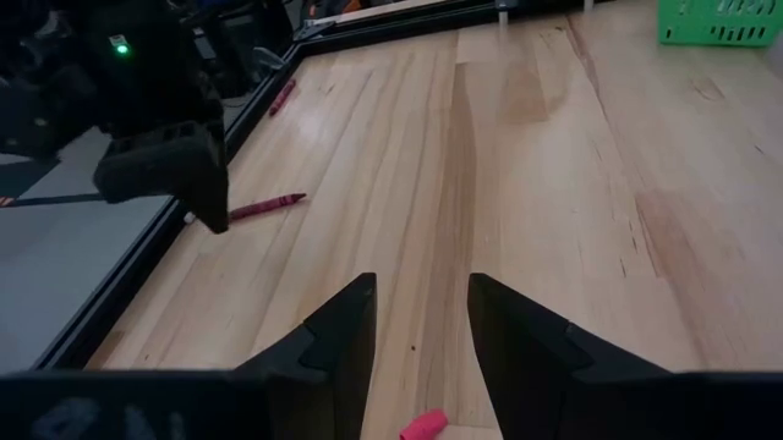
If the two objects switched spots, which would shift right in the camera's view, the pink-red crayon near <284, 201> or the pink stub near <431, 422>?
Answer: the pink-red crayon
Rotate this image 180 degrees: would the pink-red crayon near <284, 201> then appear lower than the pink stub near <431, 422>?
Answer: yes
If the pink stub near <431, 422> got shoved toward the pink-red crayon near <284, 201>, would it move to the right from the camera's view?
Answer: no
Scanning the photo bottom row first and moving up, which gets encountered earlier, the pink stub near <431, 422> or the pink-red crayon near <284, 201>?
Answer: the pink stub
